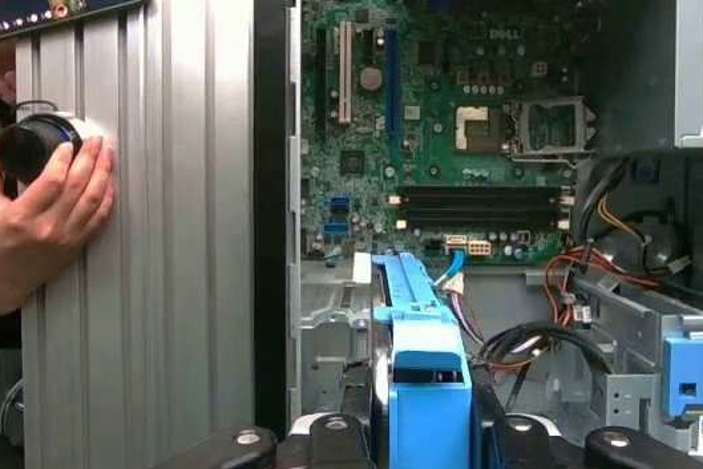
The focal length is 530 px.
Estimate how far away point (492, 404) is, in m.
0.130
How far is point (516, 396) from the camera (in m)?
0.475
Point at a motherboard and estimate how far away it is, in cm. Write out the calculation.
Position in the image: (447, 121)
Edges: (445, 258), (447, 12)
Apparent span = √((447 − 445)² + (258 − 12)²) = 246 px
Real span ≈ 21.6 cm
Depth = focal length × real span ÷ apparent span = 530 × 21.6 ÷ 246 = 46.5 cm
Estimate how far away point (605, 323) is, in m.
0.403
